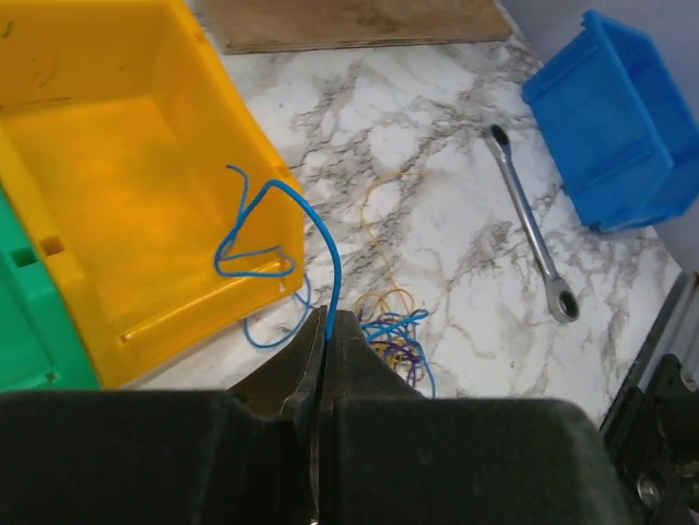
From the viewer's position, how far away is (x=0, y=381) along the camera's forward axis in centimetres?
20.0

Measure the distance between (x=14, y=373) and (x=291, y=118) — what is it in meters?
0.253

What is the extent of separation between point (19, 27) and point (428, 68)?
384mm

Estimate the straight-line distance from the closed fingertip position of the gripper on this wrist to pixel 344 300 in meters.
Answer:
0.165

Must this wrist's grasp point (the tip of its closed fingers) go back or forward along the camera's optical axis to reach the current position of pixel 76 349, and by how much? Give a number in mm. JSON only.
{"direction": "forward", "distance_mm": 24}

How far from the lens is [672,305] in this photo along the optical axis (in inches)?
22.39

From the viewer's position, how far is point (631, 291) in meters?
0.527

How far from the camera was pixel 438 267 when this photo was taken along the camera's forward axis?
374 mm

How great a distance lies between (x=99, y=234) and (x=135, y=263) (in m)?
0.025

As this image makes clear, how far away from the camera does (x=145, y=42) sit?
0.800 ft

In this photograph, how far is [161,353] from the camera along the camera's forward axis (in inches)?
8.25

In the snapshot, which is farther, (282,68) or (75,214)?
(282,68)

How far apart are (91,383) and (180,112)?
0.169m

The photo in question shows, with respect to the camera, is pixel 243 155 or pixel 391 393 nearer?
pixel 391 393

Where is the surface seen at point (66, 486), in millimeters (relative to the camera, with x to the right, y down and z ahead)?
(-20, 15, 29)

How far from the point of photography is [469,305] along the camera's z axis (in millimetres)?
376

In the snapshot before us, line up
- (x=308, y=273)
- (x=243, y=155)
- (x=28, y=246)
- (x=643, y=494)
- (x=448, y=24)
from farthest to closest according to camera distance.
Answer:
(x=448, y=24) > (x=643, y=494) > (x=308, y=273) > (x=243, y=155) > (x=28, y=246)

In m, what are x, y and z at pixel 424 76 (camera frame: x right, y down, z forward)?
(0.079, -0.210, 0.466)

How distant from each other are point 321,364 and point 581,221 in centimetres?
52.1

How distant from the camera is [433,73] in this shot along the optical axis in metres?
0.476

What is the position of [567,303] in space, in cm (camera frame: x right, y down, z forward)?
(22.4, 3.7, 44.4)

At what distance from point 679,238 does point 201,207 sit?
682mm

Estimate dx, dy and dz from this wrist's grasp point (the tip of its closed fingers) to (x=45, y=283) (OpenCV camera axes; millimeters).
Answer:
(-107, -13, 7)

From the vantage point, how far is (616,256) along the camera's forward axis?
0.538 m

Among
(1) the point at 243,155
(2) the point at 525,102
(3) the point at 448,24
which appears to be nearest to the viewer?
(1) the point at 243,155

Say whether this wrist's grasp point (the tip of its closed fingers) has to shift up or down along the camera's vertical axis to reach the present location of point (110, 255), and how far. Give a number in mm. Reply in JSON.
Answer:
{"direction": "up", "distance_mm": 26}
